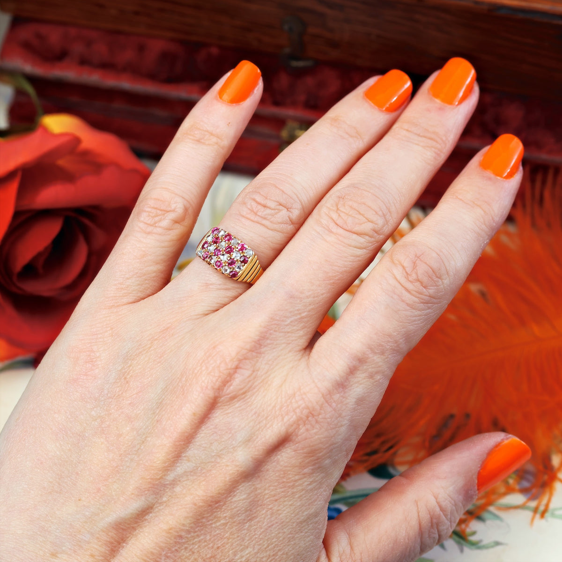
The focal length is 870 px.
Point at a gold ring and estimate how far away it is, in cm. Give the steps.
Pixel: (229, 255)
Endpoints: (202, 238), (260, 276)
Size in pixels = √((260 - 202)² + (276 - 238)²) = 69 px
Physical size ≈ 1.9 cm
Depth = focal length · physical size / size in pixels = 870 · 1.9 / 69 = 24.0 cm
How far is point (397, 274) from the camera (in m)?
0.232
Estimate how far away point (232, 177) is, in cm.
33.7
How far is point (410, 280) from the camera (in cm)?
23.0
